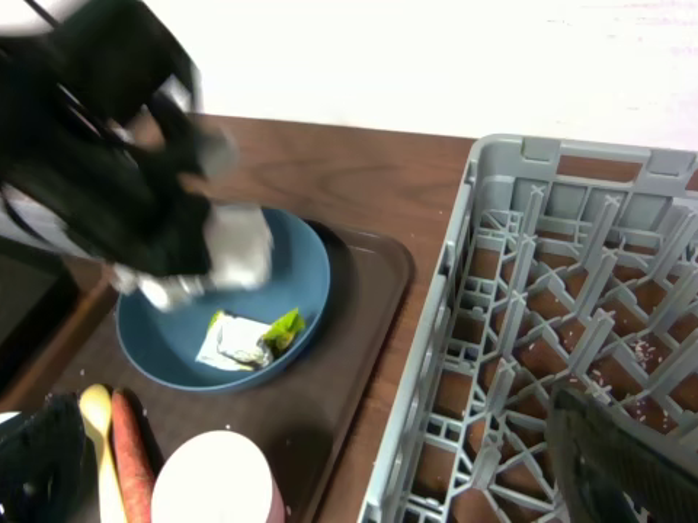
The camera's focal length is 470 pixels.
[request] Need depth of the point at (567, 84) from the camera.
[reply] It's about 49.8 centimetres away.
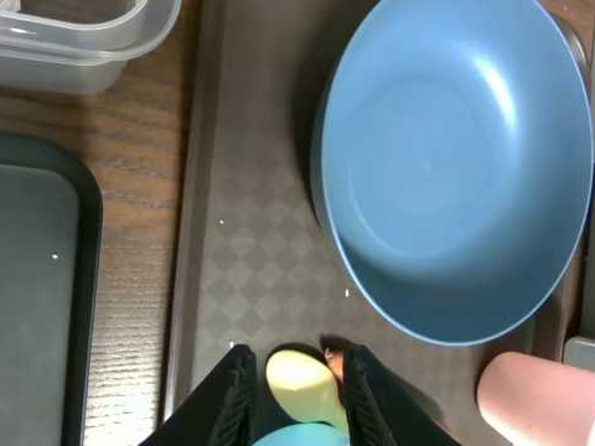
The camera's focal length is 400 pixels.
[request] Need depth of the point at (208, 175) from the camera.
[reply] It's about 20.4 centimetres away.
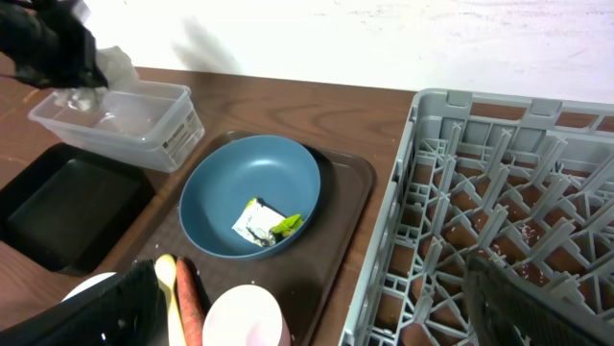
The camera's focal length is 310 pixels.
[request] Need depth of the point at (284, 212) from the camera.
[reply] It's about 44.9 centimetres away.
